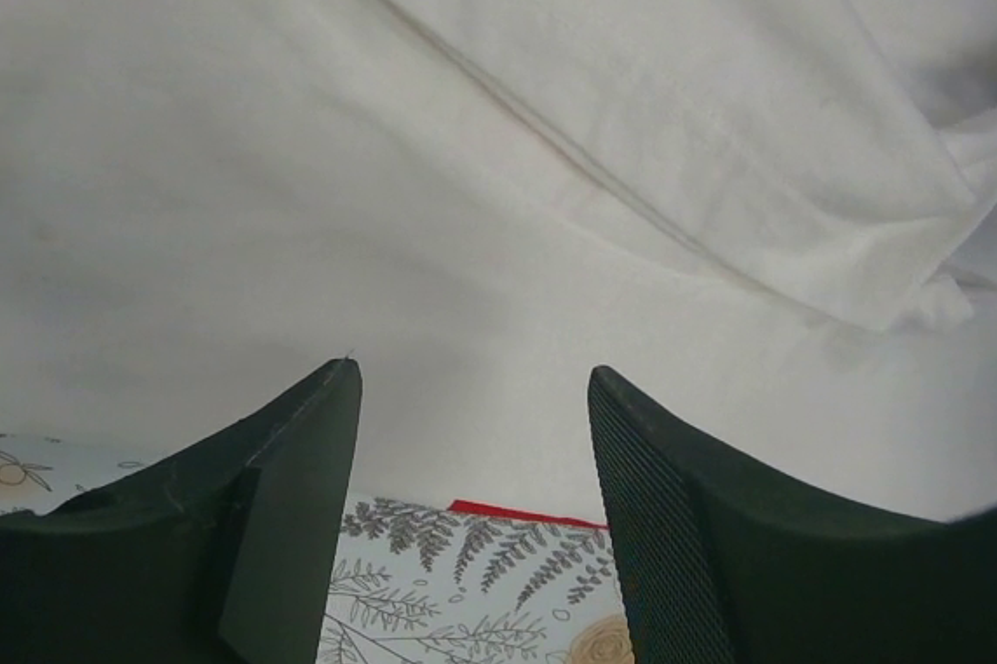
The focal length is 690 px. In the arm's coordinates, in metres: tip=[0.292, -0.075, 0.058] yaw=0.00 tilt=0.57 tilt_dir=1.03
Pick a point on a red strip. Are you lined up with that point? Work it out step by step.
Red strip: at (466, 508)
Spot straight below the gripper: (420, 303)
Offset right in the picture ~ 0.013 m
Offset up in the picture ~ -0.075 m
Picture right, in the arm's axes = (cos(yaw), sin(yaw)) = (cos(0.00), sin(0.00)) = (1.000, 0.000)
Picture up, in the arm's axes = (-sin(yaw), cos(yaw)) = (0.000, 1.000)
Move = offset right * picture right + offset up * picture up = 0.013 * (1.000, 0.000) + (-0.075) * (0.000, 1.000) = (0.013, -0.075) m
Target = tip + move = (0.292, -0.075) + (0.013, -0.075) = (0.305, -0.150) m
Length of the move = sqrt(0.013**2 + (-0.075)**2) = 0.076 m
Lined up (within 0.02 m)? 0.076 >= 0.02, so no
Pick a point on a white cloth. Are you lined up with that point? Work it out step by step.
White cloth: at (656, 16)
Spot straight below the gripper: (420, 303)
Offset right in the picture ~ 0.063 m
Offset up in the picture ~ 0.074 m
Picture right, in the arm's axes = (cos(yaw), sin(yaw)) = (cos(0.00), sin(0.00)) = (1.000, 0.000)
Picture up, in the arm's axes = (-sin(yaw), cos(yaw)) = (0.000, 1.000)
Move = offset right * picture right + offset up * picture up = 0.063 * (1.000, 0.000) + 0.074 * (0.000, 1.000) = (0.063, 0.074) m
Target = tip + move = (0.292, -0.075) + (0.063, 0.074) = (0.355, -0.001) m
Length of the move = sqrt(0.063**2 + 0.074**2) = 0.097 m
Lined up (within 0.02 m)? 0.097 >= 0.02, so no
